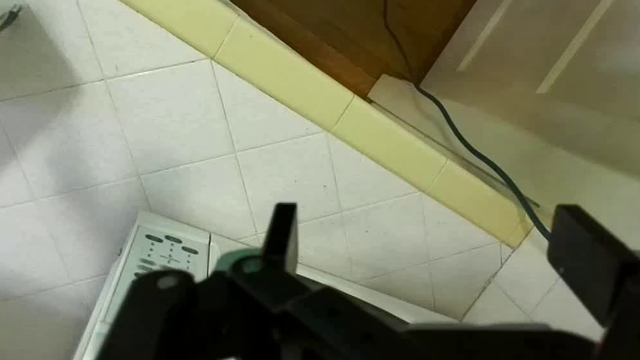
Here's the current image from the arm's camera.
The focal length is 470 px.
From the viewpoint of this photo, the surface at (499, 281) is 67.2 cm away.
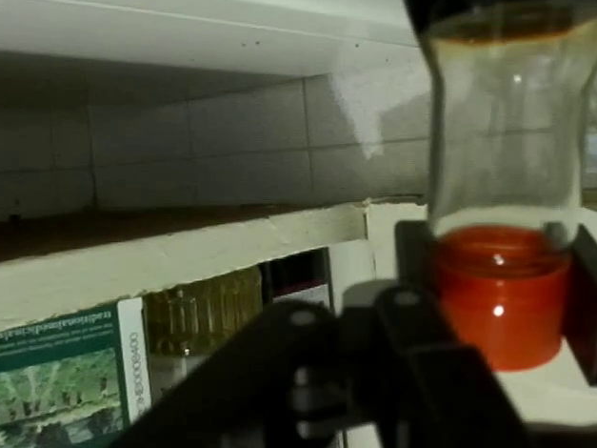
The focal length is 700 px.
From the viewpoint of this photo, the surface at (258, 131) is 47.5 cm away.
